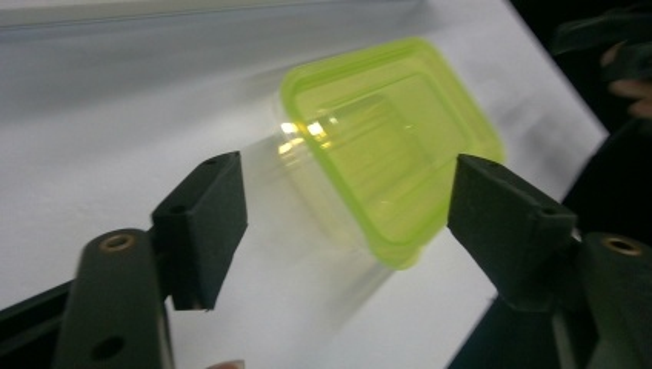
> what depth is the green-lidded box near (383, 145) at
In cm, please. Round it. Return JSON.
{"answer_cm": 25}
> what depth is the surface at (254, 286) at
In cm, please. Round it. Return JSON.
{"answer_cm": 17}
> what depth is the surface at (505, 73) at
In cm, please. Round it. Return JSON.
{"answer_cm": 40}
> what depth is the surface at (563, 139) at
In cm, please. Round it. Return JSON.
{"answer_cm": 41}
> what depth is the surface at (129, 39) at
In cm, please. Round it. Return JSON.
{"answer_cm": 18}
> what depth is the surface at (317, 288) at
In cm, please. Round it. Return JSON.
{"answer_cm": 18}
